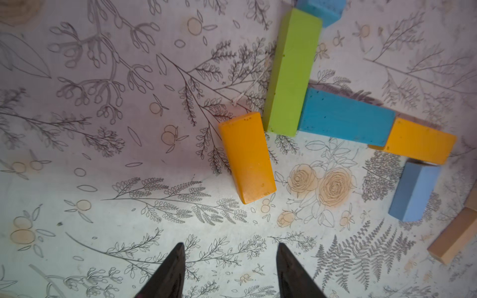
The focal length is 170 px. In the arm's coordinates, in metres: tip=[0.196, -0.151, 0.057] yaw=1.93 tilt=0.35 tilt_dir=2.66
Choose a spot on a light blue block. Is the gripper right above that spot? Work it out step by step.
Light blue block: pixel (327, 9)
Going straight down, the gripper lands at: (218, 206)
Offset right in the image: about 0.072 m
Offset up in the image: about 0.132 m
Image right, in the arm's axes = (cos(yaw), sin(yaw)) = (cos(1.93), sin(1.93)) = (-0.352, 0.936)
Image up, in the arm's axes = (-sin(yaw), cos(yaw)) = (-0.936, -0.352)
Move = offset right * image right + offset up * image up = 0.072 * (-0.352, 0.936) + 0.132 * (-0.936, -0.352) = (-0.149, 0.021) m
Goal = tip + move = (0.196, -0.151) + (-0.149, 0.021) = (0.047, -0.130) m
Length of the move = sqrt((-0.149)^2 + 0.021^2) = 0.150 m
Lined up (within 0.02 m)? 0.150 >= 0.02, so no
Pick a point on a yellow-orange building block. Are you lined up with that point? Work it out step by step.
Yellow-orange building block: pixel (242, 132)
Going straight down, the gripper lands at: (218, 206)
Offset right in the image: about 0.015 m
Offset up in the image: about 0.058 m
Image right, in the arm's axes = (cos(yaw), sin(yaw)) = (cos(1.93), sin(1.93)) = (-0.352, 0.936)
Image up, in the arm's axes = (-sin(yaw), cos(yaw)) = (-0.936, -0.352)
Move = offset right * image right + offset up * image up = 0.015 * (-0.352, 0.936) + 0.058 * (-0.936, -0.352) = (-0.060, -0.006) m
Goal = tip + move = (0.196, -0.151) + (-0.060, -0.006) = (0.136, -0.157) m
Length of the move = sqrt((-0.060)^2 + (-0.006)^2) = 0.060 m
Lined up (within 0.02 m)? 0.060 >= 0.02, so no
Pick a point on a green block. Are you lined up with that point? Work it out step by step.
Green block: pixel (300, 26)
Going straight down, the gripper lands at: (218, 206)
Offset right in the image: about 0.055 m
Offset up in the image: about 0.123 m
Image right, in the arm's axes = (cos(yaw), sin(yaw)) = (cos(1.93), sin(1.93)) = (-0.352, 0.936)
Image up, in the arm's axes = (-sin(yaw), cos(yaw)) = (-0.936, -0.352)
Move = offset right * image right + offset up * image up = 0.055 * (-0.352, 0.936) + 0.123 * (-0.936, -0.352) = (-0.134, 0.008) m
Goal = tip + move = (0.196, -0.151) + (-0.134, 0.008) = (0.062, -0.143) m
Length of the move = sqrt((-0.134)^2 + 0.008^2) = 0.134 m
Lined up (within 0.02 m)? 0.134 >= 0.02, so no
